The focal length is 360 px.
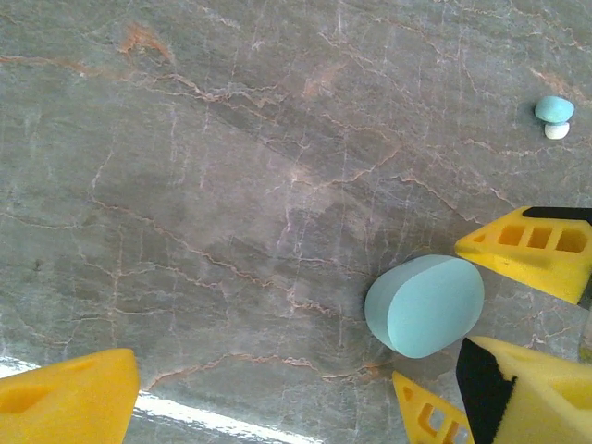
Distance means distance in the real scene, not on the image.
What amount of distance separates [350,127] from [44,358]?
0.519 ft

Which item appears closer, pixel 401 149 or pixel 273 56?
pixel 273 56

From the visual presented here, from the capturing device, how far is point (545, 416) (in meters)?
0.058

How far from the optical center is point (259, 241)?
16.0 centimetres

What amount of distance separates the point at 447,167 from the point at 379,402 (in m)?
0.130

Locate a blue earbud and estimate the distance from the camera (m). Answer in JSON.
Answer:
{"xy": [554, 108], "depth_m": 0.210}

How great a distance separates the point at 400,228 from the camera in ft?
0.617

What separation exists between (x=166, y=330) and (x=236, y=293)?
0.104 ft

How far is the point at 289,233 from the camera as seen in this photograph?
0.542 ft

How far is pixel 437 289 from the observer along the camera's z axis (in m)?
0.168

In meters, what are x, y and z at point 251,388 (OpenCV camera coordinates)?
(-0.018, 0.074, 0.162)

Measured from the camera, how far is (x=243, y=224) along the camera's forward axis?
157mm

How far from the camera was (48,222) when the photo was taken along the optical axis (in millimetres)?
131

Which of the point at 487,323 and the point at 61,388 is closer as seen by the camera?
the point at 61,388

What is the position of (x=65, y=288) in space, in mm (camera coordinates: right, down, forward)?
(-84, 24, 134)

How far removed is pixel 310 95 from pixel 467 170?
0.334ft

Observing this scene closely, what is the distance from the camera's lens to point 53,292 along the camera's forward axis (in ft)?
0.434
